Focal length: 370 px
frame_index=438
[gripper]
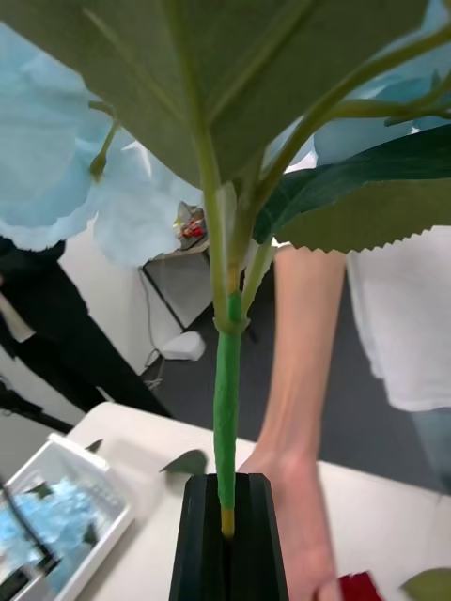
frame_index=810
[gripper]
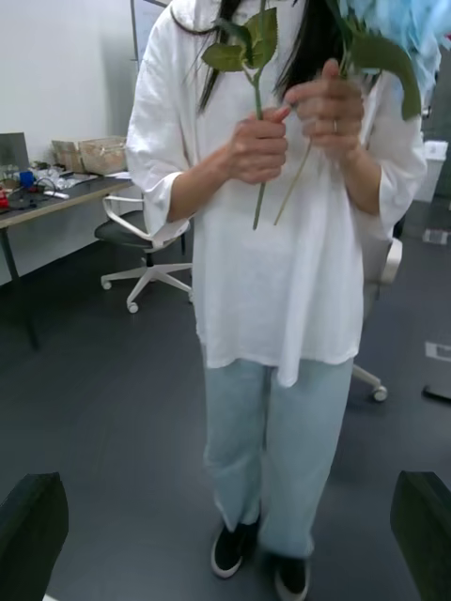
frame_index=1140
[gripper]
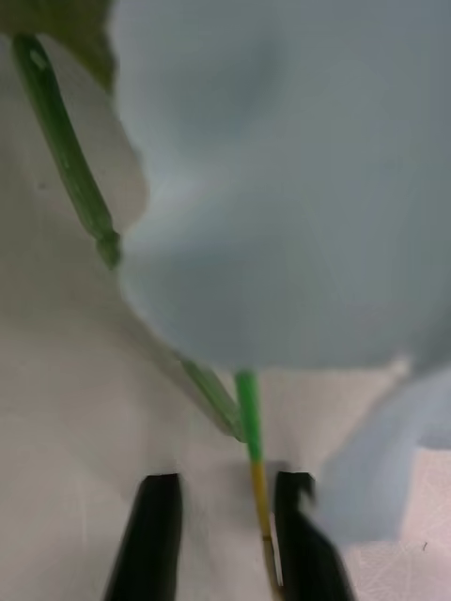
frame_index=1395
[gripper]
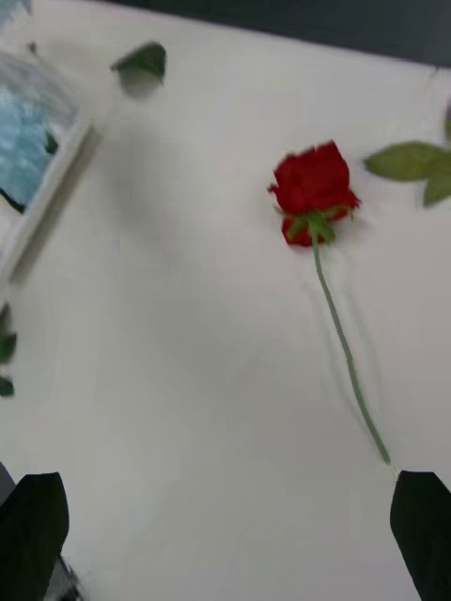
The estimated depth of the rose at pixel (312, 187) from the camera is 35.0 centimetres.
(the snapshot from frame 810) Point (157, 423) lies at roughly 152.6 centimetres from the camera.
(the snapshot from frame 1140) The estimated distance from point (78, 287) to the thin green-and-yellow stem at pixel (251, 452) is 5.9 centimetres.
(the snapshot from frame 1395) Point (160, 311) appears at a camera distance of 47.7 centimetres.
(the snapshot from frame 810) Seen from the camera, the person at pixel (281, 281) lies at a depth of 58.4 centimetres.
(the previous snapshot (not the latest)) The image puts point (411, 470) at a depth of 9.8 centimetres.
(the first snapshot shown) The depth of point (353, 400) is 154.3 centimetres.
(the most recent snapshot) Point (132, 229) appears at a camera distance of 52.4 centimetres.
